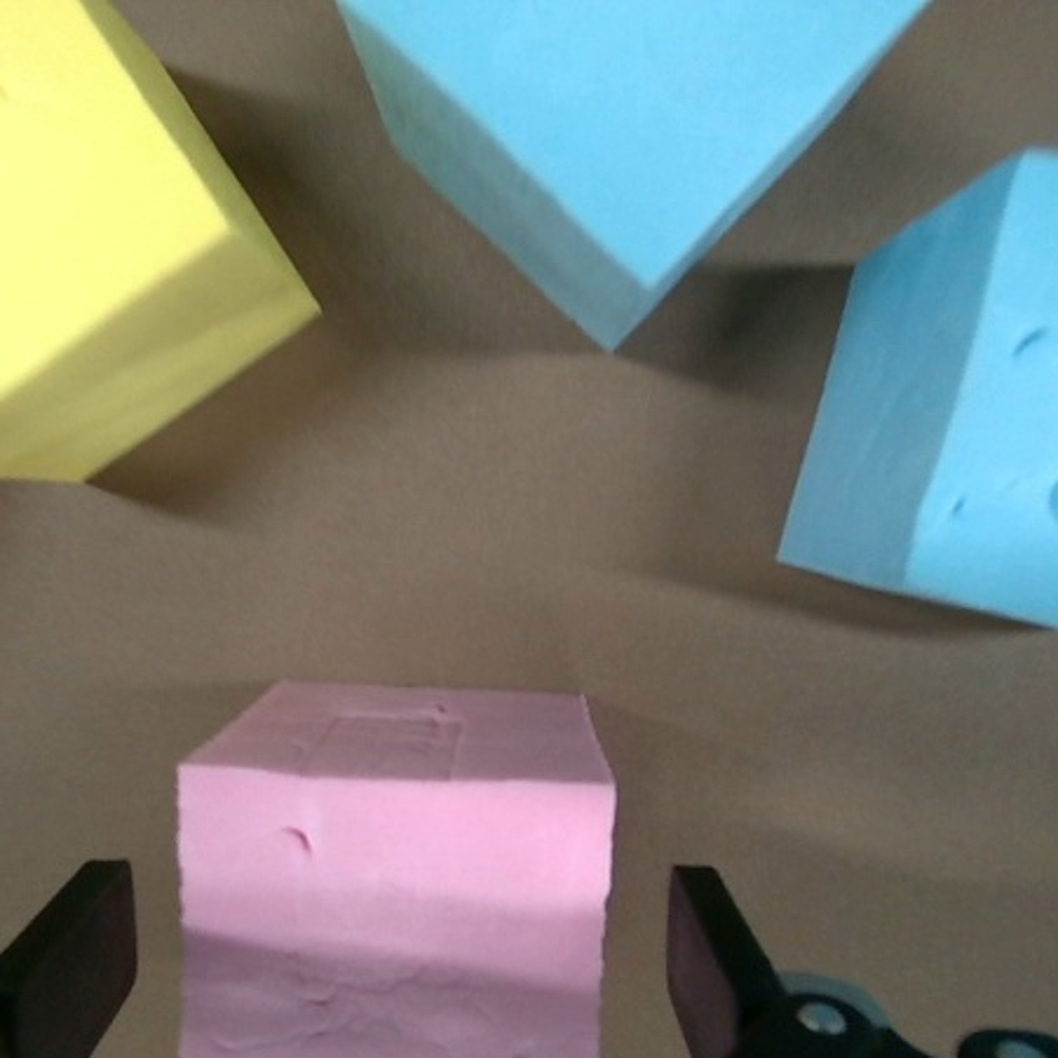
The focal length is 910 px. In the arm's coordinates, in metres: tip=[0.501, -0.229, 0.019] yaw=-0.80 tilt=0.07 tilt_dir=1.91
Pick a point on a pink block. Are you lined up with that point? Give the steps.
Pink block: at (397, 901)
Spot straight below the gripper: (400, 916)
Error right in the picture ≈ 0.005 m
Error up in the picture ≈ 0.017 m
Picture right, in the arm's axes = (cos(yaw), sin(yaw)) = (cos(-0.80), sin(-0.80)) = (0.697, -0.717)
Picture up, in the arm's axes = (-sin(yaw), cos(yaw)) = (0.717, 0.697)
Move = error right × picture right + error up × picture up = 0.005 × (0.697, -0.717) + 0.017 × (0.717, 0.697) = (0.016, 0.008) m
New position = tip + move = (0.501, -0.229) + (0.016, 0.008) = (0.517, -0.221) m
Length of the move = √(0.016² + 0.008²) = 0.018 m
Lined up (within 0.02 m)? 0.018 < 0.02, so yes
